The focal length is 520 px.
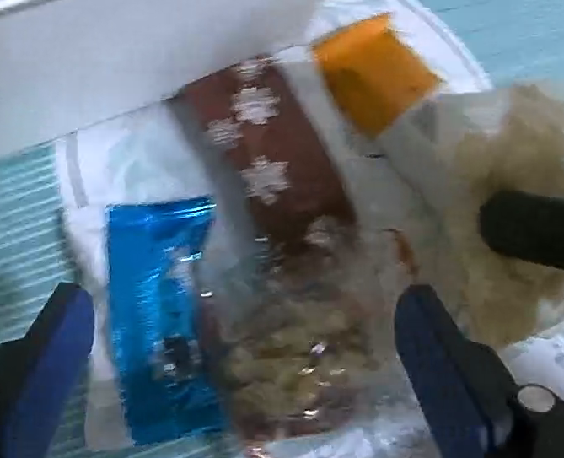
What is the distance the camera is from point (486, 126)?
145 millimetres

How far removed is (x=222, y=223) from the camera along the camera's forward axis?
0.176 m

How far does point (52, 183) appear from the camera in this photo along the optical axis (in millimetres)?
166

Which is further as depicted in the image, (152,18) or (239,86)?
(239,86)

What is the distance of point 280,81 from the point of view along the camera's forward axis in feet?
0.579

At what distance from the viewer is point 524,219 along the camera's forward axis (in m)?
0.132

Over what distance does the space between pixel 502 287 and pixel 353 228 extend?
5.2cm

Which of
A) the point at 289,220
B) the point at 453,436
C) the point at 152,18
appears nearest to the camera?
the point at 453,436

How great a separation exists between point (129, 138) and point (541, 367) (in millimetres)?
182

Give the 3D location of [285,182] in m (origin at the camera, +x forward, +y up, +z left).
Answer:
(0.166, 0.015, -0.001)

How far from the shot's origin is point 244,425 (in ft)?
0.462

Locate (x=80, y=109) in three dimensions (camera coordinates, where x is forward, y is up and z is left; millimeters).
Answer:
(147, 36, 61)

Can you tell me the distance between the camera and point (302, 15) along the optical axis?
0.155 metres

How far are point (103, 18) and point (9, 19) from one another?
0.023 metres

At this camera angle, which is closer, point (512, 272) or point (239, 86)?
point (512, 272)

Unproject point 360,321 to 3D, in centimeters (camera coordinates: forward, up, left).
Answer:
(15.5, -2.8, -2.4)

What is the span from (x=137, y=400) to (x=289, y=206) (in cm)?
7.5

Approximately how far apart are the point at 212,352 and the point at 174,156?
0.237 feet

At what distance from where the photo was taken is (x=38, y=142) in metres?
0.156

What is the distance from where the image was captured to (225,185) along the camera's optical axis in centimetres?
18.0

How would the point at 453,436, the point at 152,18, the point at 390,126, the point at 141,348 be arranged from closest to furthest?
the point at 453,436, the point at 152,18, the point at 141,348, the point at 390,126

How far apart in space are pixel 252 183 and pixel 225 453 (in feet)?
0.284

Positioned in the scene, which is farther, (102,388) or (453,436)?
(102,388)
